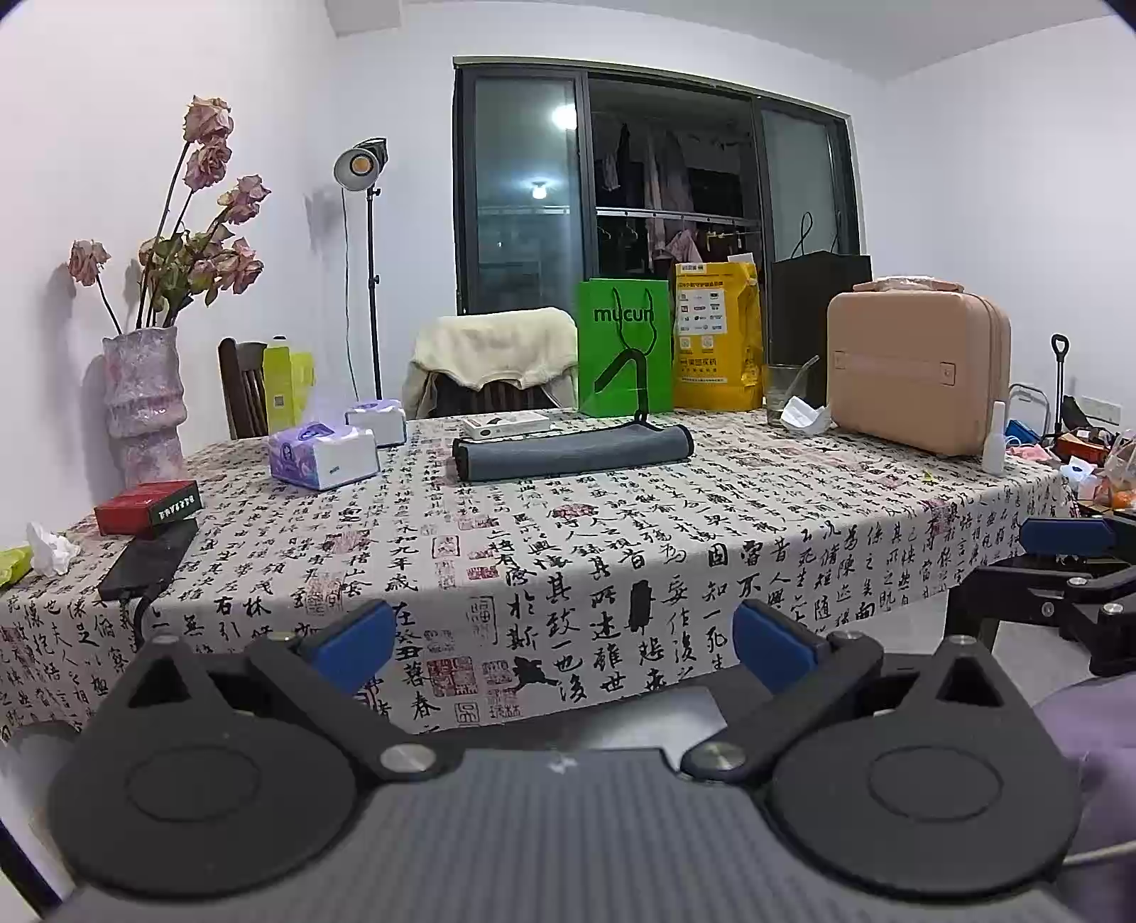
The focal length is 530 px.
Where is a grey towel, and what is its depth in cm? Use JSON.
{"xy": [572, 453], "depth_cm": 62.1}
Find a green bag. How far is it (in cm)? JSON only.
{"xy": [625, 348], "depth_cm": 99.1}
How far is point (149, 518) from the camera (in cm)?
43.4
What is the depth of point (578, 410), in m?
1.093
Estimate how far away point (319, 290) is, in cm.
186.3
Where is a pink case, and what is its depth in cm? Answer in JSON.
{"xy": [920, 370], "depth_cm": 61.0}
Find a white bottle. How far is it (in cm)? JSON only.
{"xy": [996, 441], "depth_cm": 52.3}
